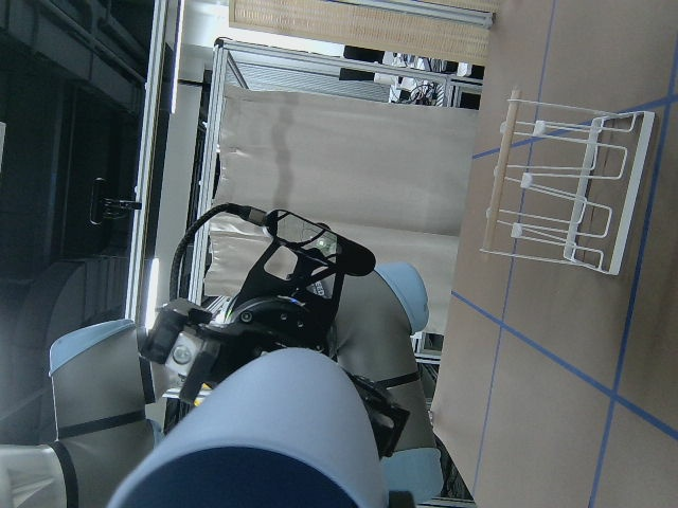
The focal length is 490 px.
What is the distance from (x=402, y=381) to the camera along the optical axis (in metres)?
0.49

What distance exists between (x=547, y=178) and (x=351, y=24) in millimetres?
1174

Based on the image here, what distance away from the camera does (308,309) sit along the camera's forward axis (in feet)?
1.23

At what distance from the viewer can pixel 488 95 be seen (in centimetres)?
134.2

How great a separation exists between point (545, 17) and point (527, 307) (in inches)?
24.40

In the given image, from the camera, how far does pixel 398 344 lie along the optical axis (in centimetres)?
50.4

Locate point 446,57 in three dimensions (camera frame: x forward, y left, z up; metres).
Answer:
(1.855, -0.407, 0.740)

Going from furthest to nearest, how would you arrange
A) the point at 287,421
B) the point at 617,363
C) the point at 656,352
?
the point at 617,363 > the point at 656,352 > the point at 287,421

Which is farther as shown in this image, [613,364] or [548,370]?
[548,370]

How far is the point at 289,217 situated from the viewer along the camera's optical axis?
367mm

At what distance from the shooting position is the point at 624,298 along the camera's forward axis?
0.67m

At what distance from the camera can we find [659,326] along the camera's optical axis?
60.0 centimetres

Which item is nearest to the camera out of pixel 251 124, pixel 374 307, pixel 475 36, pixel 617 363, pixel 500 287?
pixel 374 307

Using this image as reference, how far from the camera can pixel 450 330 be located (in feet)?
4.70

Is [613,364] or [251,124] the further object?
[251,124]

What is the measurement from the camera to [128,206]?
138.0cm

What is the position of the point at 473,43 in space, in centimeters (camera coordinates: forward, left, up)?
(179.4, -49.1, 76.7)

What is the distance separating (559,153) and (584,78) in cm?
13.4

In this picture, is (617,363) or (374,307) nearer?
(374,307)

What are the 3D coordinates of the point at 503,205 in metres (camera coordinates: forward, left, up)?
(1.145, -0.385, 0.109)

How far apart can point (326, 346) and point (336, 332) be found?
11.9cm

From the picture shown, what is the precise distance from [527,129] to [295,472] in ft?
3.41

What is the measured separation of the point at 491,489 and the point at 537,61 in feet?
3.00
